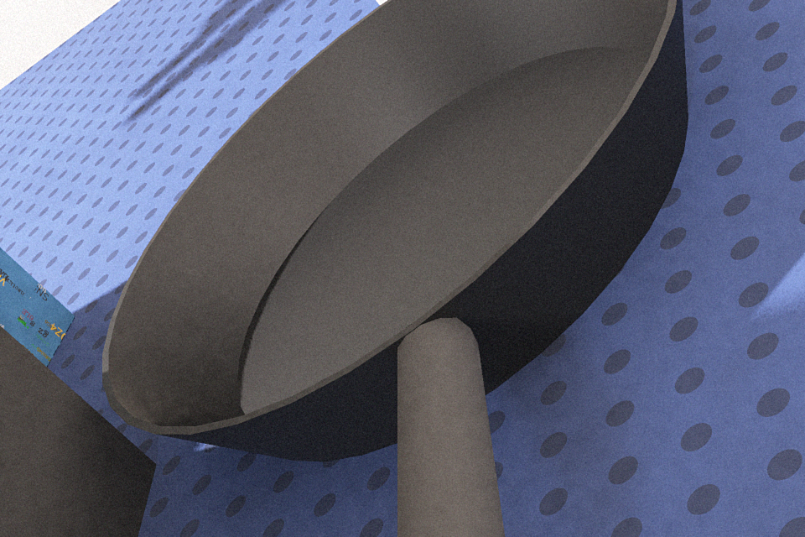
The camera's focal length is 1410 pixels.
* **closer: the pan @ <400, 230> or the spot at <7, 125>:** the pan @ <400, 230>
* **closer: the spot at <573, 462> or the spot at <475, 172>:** the spot at <573, 462>
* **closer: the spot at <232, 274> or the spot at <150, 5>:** the spot at <232, 274>
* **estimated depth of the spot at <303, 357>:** 492mm
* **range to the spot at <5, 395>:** 466mm
